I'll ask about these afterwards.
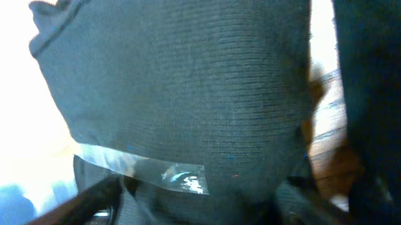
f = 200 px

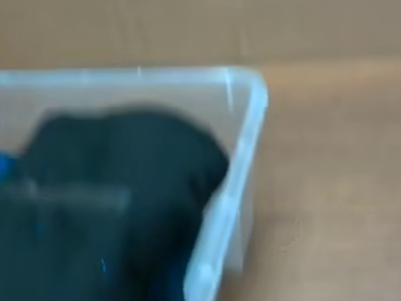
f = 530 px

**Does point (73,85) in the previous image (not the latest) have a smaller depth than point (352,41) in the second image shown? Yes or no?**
yes

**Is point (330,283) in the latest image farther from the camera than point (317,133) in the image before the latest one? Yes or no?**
yes

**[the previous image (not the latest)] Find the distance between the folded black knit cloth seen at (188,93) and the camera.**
7.9 cm

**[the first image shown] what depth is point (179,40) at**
7.9 cm

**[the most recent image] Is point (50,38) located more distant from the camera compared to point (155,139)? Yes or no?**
yes

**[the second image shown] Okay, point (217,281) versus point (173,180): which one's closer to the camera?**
point (217,281)

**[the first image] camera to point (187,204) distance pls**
8.8 cm

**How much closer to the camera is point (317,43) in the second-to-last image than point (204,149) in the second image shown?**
25.7 cm

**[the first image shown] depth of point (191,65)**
7.8 cm

